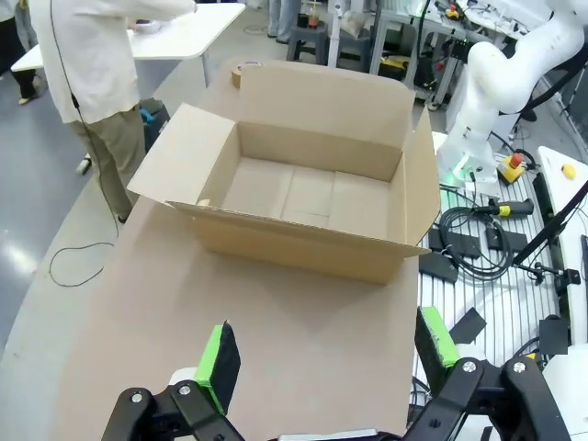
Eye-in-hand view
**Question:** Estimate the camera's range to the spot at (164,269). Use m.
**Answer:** 0.586 meters

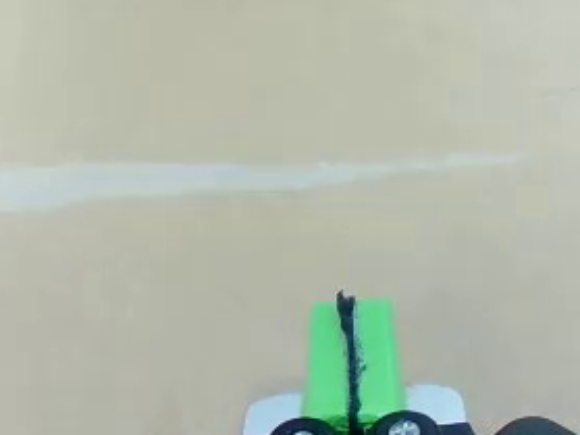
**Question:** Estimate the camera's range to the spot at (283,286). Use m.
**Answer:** 0.169 meters

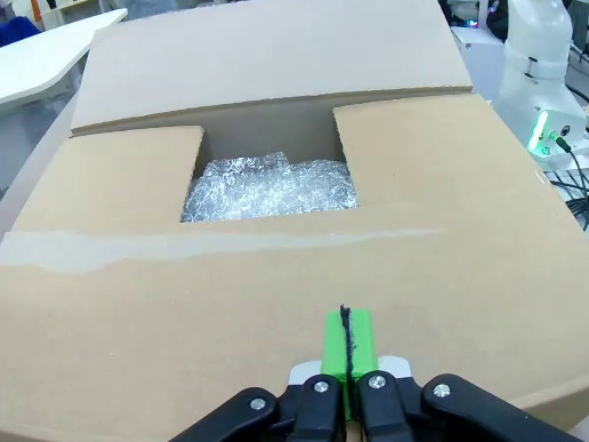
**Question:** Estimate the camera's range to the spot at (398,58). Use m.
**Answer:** 0.318 meters

